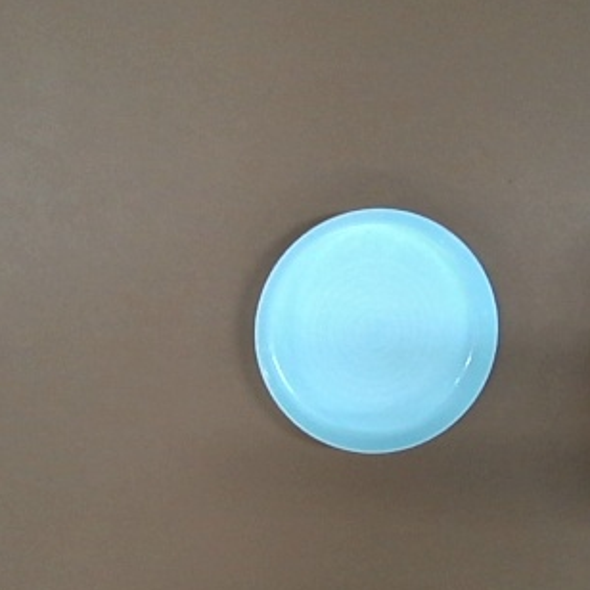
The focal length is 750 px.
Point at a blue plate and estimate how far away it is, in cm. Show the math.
Location: (378, 328)
Edges: (376, 209), (376, 453)
Apparent size = 453 − 209 = 244 px
True size ≈ 18.6 cm
Distance = focal length × true size ÷ apparent size = 750 × 18.6 ÷ 244 = 57.2 cm
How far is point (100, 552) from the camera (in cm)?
59.1
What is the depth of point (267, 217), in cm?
56.5
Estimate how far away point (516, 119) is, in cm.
56.7
